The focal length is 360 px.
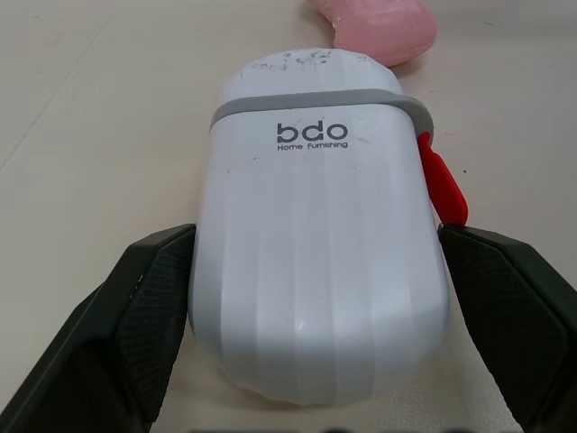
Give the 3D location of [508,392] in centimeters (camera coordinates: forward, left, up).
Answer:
(7.1, -4.4, -3.6)

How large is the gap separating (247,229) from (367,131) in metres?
0.043

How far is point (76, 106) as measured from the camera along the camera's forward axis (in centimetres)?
16.1

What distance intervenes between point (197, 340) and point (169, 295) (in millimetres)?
12

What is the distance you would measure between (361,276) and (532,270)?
3.2cm

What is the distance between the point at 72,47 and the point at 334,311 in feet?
0.671

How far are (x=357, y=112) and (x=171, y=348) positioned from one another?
77 mm

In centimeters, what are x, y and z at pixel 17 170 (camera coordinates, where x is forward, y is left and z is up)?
(14.2, 11.0, 1.7)

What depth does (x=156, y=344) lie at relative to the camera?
7.0 centimetres

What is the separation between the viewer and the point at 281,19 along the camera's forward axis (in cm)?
19.1

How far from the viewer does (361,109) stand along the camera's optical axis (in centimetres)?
10.1

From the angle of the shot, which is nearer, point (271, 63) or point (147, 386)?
point (147, 386)

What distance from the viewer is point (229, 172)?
94 millimetres

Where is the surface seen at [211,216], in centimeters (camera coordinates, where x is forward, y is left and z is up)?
(8.8, 1.9, -0.1)

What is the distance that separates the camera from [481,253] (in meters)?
0.080

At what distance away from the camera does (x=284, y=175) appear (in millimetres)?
90

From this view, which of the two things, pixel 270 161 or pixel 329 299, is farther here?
pixel 270 161

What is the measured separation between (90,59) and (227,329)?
0.175m

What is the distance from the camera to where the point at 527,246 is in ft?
0.237

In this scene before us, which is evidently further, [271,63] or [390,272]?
[271,63]

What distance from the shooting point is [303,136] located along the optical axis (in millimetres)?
97
